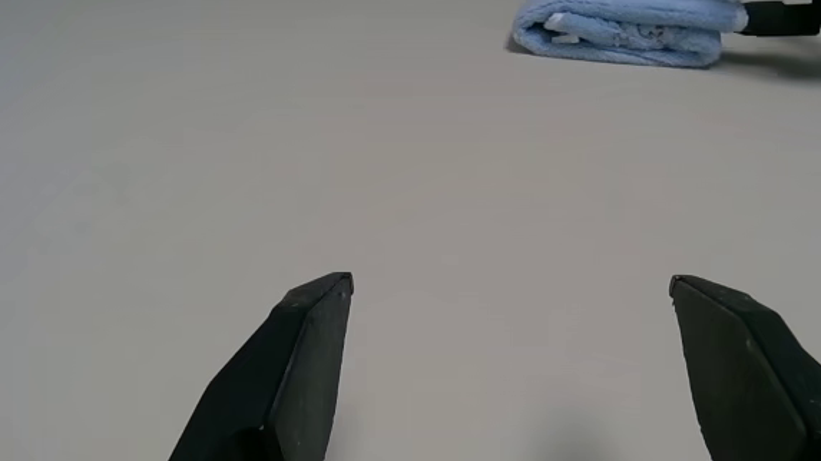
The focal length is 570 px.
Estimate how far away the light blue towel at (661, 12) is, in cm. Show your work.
Actual size ≈ 16.8 cm
Endpoints: (525, 2), (746, 19)
Size in pixels = sqrt((746 - 525)^2 + (19 - 2)^2) = 222 px
Distance = focal length * actual size / size in pixels = 570 * 16.8 / 222 = 43.1 cm
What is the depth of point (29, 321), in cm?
21.6
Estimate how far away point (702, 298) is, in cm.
10.3
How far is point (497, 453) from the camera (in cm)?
17.9
